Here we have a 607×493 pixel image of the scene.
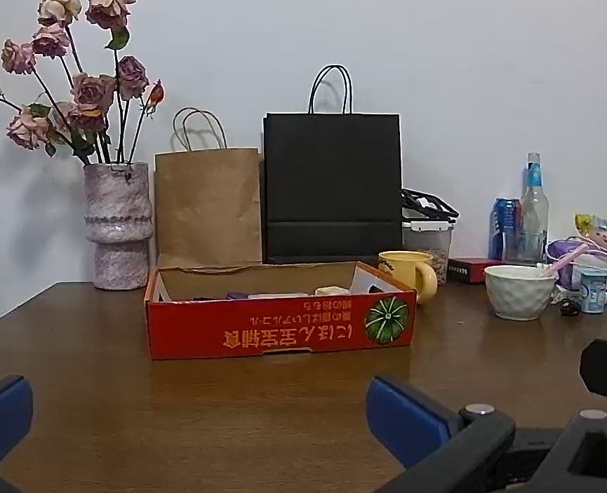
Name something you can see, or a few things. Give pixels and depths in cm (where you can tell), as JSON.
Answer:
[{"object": "black bag", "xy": [332, 189], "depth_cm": 95.6}, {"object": "yellow mug", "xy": [409, 273]}, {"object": "brown wooden table", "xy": [204, 435], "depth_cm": 41.2}, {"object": "red cardboard tray", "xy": [281, 333], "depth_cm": 60.5}, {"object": "white bowl", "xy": [520, 291], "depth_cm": 73.4}, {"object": "brown paper bag", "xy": [208, 210], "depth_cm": 98.1}]

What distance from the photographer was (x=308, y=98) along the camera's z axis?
104.0 cm

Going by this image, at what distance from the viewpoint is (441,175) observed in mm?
1091

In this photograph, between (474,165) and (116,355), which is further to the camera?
(474,165)

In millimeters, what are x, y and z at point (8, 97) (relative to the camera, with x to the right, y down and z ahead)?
(-619, -327, 963)

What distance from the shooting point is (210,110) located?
1022mm

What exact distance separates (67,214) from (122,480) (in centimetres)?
81.3

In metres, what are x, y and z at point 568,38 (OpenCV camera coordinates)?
(0.662, -0.487, 1.082)

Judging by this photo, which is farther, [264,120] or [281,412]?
[264,120]

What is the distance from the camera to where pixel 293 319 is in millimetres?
606

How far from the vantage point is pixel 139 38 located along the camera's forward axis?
986mm

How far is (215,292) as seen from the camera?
80.7 centimetres

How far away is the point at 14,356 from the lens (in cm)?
55.7

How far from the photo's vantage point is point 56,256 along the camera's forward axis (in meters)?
1.027

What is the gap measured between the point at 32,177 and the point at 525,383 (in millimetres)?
990

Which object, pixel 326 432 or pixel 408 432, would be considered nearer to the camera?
pixel 408 432

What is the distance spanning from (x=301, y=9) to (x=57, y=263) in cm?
74.9

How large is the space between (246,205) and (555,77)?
787 millimetres
